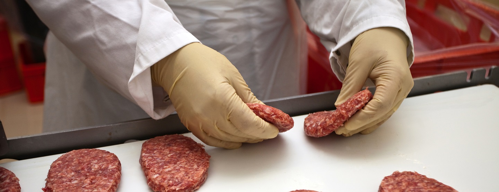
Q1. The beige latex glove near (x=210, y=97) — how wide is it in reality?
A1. Maybe 9.9 cm.

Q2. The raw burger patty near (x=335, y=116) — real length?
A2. About 10.3 cm.

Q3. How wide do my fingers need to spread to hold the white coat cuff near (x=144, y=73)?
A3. About 11.0 cm across.

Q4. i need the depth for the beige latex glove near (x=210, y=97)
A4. I'd estimate 54.6 cm.

